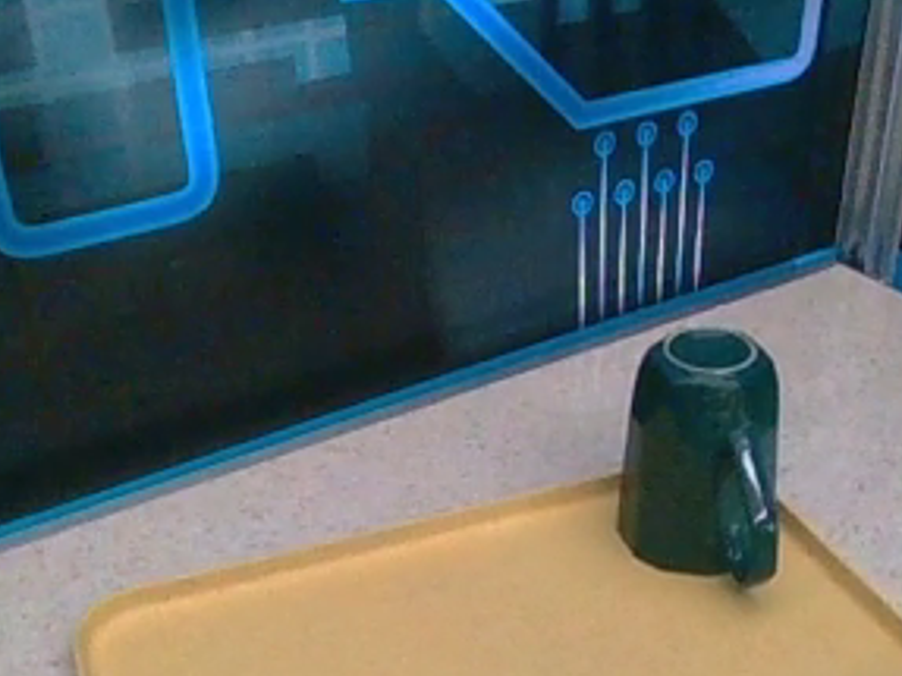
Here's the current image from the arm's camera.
**Suppose you trimmed away the right half of the picture. Would most of the dark green mug remain?**
No.

**If this photo were cut into a left photo and a right photo, which one, right or left, would the dark green mug mostly be missing from?**
Left.

